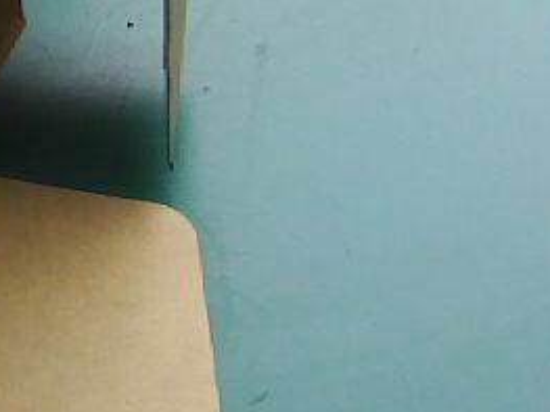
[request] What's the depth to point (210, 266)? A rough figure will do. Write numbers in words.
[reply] thirty-six centimetres
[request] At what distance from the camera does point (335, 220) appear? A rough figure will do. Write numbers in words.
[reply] thirty-eight centimetres
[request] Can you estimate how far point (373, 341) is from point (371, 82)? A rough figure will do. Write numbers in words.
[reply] fourteen centimetres
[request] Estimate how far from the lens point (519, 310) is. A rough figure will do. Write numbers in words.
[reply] thirty-five centimetres
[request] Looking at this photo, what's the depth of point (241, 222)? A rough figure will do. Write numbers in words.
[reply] thirty-seven centimetres
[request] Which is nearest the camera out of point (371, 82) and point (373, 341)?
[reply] point (373, 341)
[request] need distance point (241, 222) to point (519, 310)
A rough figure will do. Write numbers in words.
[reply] ten centimetres
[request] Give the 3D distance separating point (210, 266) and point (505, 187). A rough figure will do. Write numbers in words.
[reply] twelve centimetres
